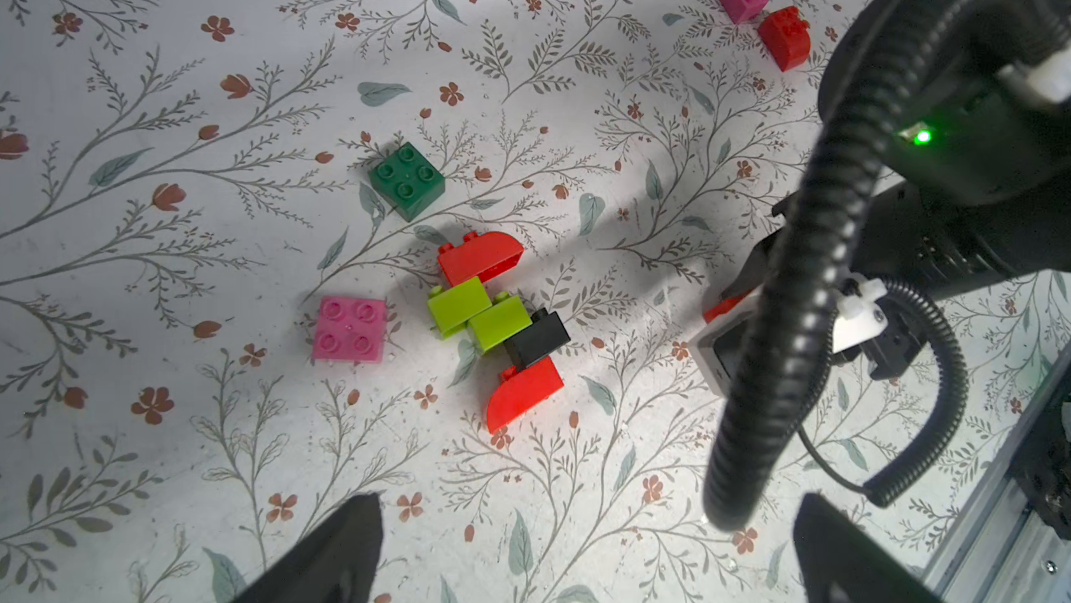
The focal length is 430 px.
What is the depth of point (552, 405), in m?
0.27
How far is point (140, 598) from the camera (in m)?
0.20
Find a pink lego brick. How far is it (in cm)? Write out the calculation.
Position in the image: (352, 319)
Edge pixels: (347, 360), (353, 298)
Size in the image = √((353 − 347)² + (360 − 298)²) = 62 px
True size ≈ 3.2 cm
Distance = focal length × true size ÷ size in the image = 430 × 3.2 ÷ 62 = 22.2 cm
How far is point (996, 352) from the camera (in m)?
0.40
